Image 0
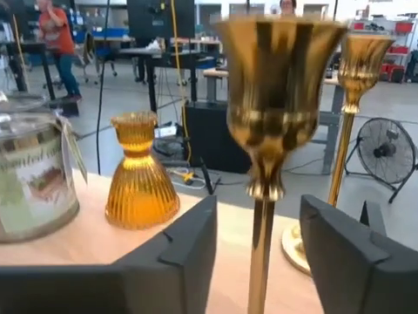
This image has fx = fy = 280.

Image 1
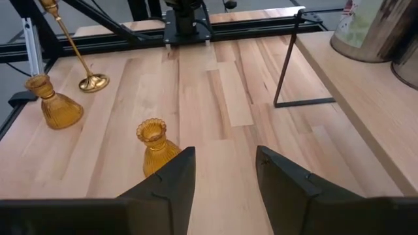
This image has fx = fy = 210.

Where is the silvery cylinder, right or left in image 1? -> right
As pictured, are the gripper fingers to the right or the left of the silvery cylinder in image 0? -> right
